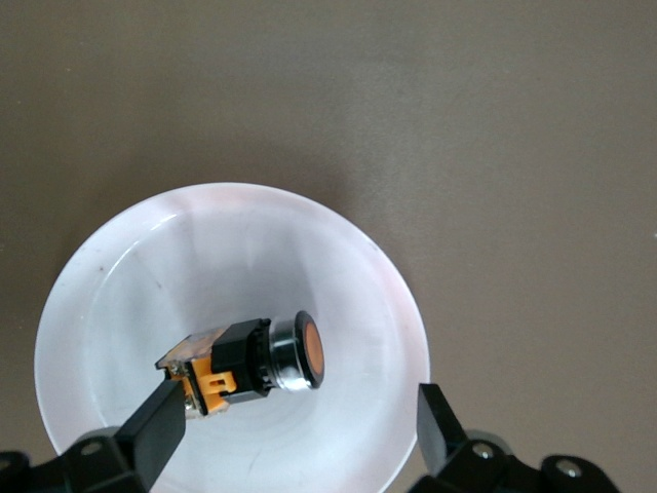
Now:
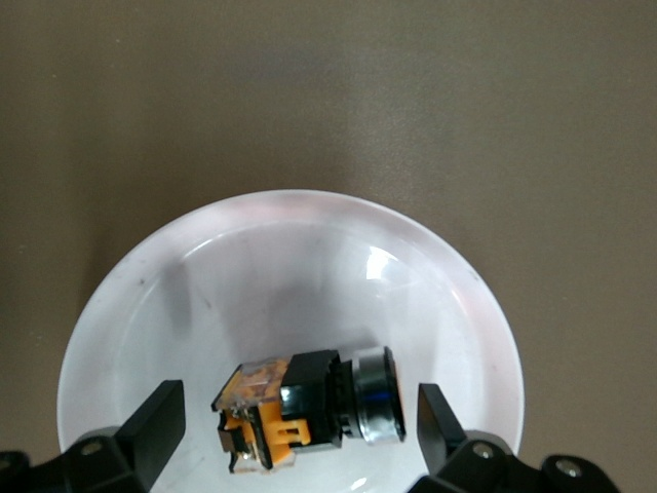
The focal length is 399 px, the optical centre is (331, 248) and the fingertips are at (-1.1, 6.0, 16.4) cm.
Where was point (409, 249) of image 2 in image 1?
[324, 230]
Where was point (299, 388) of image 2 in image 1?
[225, 346]
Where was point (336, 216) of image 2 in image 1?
[259, 204]
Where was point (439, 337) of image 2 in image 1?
[360, 304]
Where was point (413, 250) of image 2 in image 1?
[327, 231]
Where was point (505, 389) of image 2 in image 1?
[415, 345]
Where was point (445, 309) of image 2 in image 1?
[361, 281]
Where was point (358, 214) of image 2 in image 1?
[278, 202]
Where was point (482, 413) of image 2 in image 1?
[401, 367]
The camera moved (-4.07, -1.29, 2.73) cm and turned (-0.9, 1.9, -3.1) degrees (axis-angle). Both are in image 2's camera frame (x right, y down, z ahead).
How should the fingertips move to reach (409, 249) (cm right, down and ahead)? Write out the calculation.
In image 1: (324, 230)
Lens distortion: small
With the camera's turn undone = (324, 230) rotated by (0.9, -1.9, 3.1) degrees = (312, 223)
Disparity in x = 312 - 409 = -97 px
Pixels from centre = 312 - 331 = -19 px
Depth = (focal length * move right - pixels from centre * move ahead) / disparity = (399 * (-4.07) - (-19) * 2.73) / (-97) = (-1623.93 - (-51.87)) / (-97) = -1572.06 / (-97) = 16.2 cm
Right of the camera = (x - centre x) * depth / focal length = (409 - 331) * 16.2 / 399 = 3.2 cm
Down from the camera = (y - centre y) * depth / focal length = (249 - 248) * 16.2 / 399 = 0.0 cm
From the fingertips = (right, down, depth) - fingertips = (3.2, 0.0, 16.2) - (-1.1, 6.0, 16.4) = (4.3, -6.0, -0.2) cm
Between the fingers? no
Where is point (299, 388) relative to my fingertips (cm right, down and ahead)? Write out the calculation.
In image 1: (225, 346)
Lens distortion: small
With the camera's turn undone = (225, 346) rotated by (0.9, -1.9, 3.1) degrees = (206, 334)
Disparity in x = 206 - 299 = -93 px
Pixels from centre = 206 - 331 = -125 px
Depth = (focal length * move right - pixels from centre * move ahead) / disparity = (399 * (-4.07) - (-125) * 2.73) / (-93) = (-1623.93 - (-341.25)) / (-93) = -1282.68 / (-93) = 13.8 cm
Right of the camera = (x - centre x) * depth / focal length = (299 - 331) * 13.8 / 399 = -1.1 cm
Down from the camera = (y - centre y) * depth / focal length = (388 - 248) * 13.8 / 399 = 4.8 cm
From the fingertips = (right, down, depth) - fingertips = (-1.1, 4.8, 13.8) - (-1.1, 6.0, 16.4) = (0.0, -1.2, -2.6) cm
Between the fingers? maybe
